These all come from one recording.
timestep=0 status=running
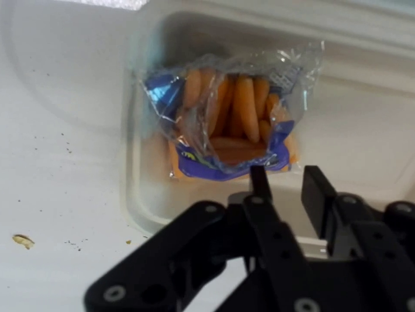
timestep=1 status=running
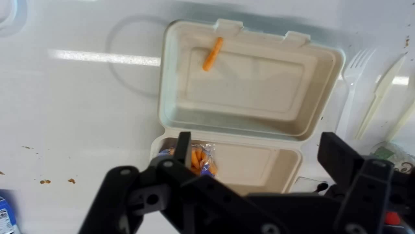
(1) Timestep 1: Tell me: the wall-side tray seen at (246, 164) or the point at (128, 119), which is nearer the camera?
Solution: The point at (128, 119)
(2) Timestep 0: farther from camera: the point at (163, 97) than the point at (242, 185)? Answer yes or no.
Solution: No
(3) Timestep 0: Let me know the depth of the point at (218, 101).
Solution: 18 cm
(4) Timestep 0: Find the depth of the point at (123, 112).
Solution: 22 cm
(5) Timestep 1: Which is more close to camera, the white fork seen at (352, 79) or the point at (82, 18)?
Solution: The point at (82, 18)
